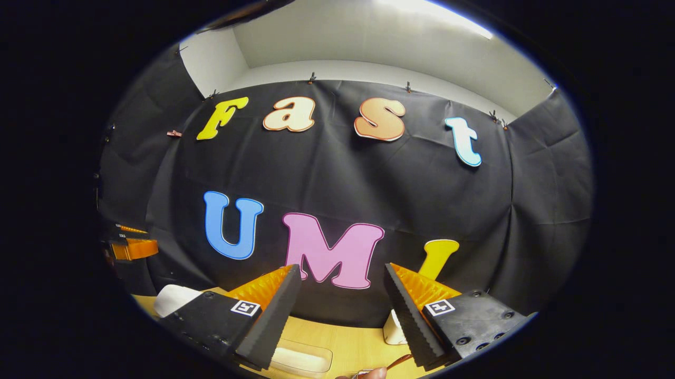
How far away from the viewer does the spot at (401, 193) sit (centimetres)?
55.4 cm
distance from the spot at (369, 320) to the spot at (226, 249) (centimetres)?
70.5 cm
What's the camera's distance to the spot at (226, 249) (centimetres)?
55.0 cm
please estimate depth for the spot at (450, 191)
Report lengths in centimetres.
54.2 cm
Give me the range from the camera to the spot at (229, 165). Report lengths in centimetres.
59.4 cm
